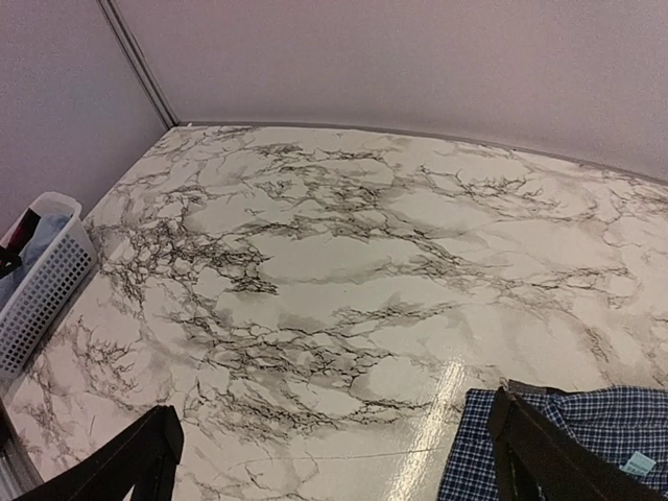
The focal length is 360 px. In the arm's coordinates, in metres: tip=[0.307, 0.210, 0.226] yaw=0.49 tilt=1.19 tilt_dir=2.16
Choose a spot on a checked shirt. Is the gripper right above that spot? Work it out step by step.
Checked shirt: pixel (585, 430)
Spot straight below the gripper: (389, 478)
Gap right in the image ≈ 0.149 m
Gap up in the image ≈ 0.001 m
Image right, in the arm's axes = (cos(yaw), sin(yaw)) = (cos(0.49), sin(0.49)) = (0.882, 0.471)
Image up, in the arm's axes = (-sin(yaw), cos(yaw)) = (-0.471, 0.882)
Move = gap right · image right + gap up · image up = 0.149 · (0.882, 0.471) + 0.001 · (-0.471, 0.882) = (0.131, 0.071) m
Target = tip + move = (0.307, 0.210) + (0.131, 0.071) = (0.438, 0.281) m
Length of the move = √(0.131² + 0.071²) = 0.149 m
Lined up (within 0.02 m)? 0.149 ≥ 0.02, so no
